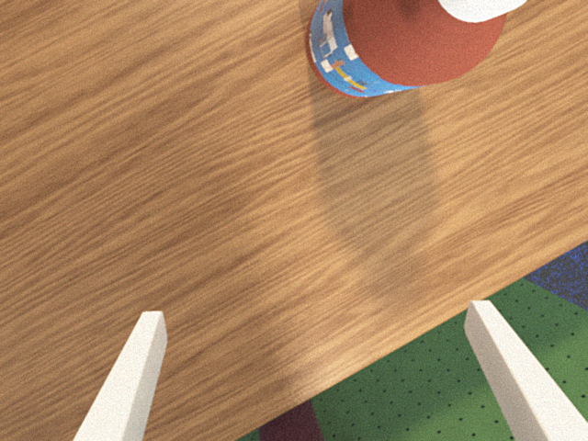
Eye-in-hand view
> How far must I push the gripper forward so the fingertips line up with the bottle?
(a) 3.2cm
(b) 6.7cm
(b)
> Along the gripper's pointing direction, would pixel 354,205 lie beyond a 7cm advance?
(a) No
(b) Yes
(b)
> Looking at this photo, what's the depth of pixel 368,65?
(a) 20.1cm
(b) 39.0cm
(a)
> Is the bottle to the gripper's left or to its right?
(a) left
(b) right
(b)
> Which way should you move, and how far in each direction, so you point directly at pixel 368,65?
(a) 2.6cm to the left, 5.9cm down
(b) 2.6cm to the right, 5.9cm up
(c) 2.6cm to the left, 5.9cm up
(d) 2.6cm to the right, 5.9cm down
(b)
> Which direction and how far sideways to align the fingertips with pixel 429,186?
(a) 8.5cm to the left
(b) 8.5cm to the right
(b)
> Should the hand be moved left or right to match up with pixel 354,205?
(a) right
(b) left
(a)
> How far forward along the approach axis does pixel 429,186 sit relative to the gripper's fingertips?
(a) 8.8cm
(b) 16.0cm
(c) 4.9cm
(b)
